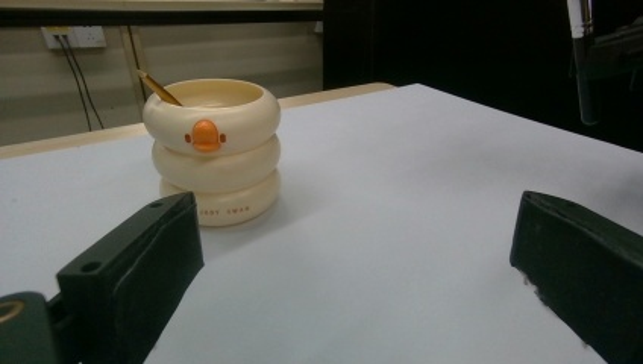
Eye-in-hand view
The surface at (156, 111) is 94 millimetres above the tabletop.
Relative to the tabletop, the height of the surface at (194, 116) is 96 millimetres.
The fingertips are 114 millimetres off the tabletop.
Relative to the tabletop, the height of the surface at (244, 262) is 0 millimetres.
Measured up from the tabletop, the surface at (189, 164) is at 60 millimetres.
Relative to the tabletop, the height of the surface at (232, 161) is 61 millimetres.
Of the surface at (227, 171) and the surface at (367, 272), the surface at (367, 272) is lower.
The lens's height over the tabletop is 177 millimetres.
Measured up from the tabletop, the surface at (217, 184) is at 45 millimetres.
